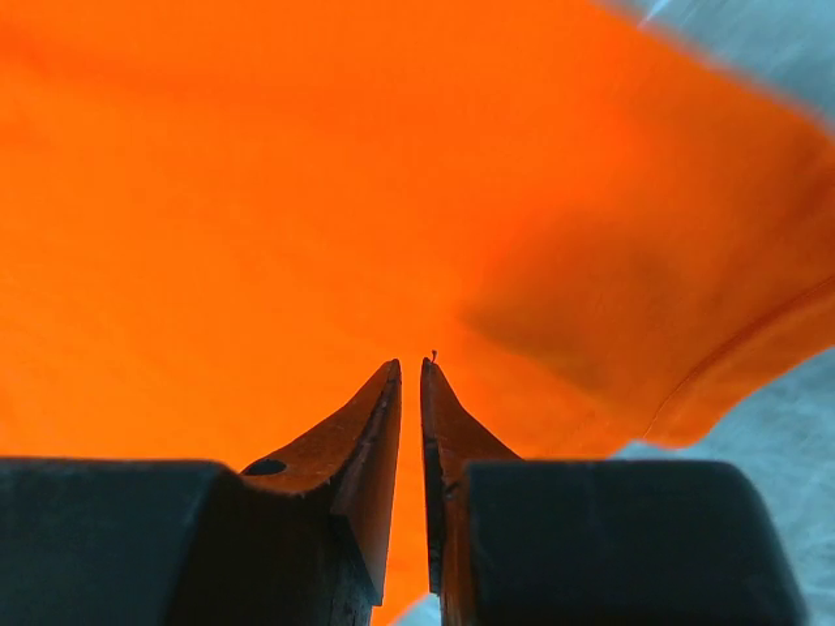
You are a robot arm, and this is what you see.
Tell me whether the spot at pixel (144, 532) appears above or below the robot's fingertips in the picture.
Below.
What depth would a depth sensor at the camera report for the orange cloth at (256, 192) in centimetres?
16.0 cm.
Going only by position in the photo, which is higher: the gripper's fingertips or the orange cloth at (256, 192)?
The orange cloth at (256, 192).
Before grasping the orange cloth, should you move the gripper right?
No.
